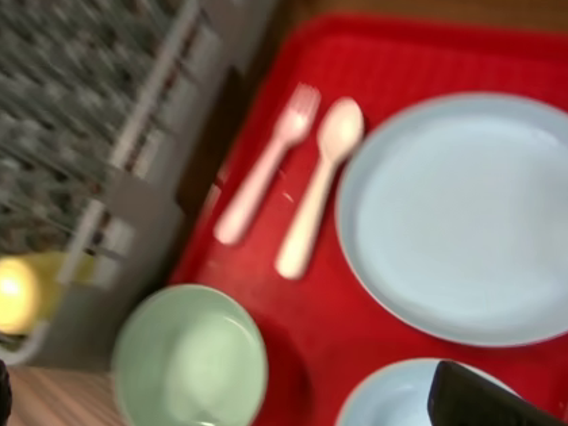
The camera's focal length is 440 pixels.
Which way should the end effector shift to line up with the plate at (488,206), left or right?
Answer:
right
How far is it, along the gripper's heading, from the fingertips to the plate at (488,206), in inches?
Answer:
8.8
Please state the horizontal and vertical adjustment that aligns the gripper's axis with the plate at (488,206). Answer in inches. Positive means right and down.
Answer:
(7.7, 2.1)
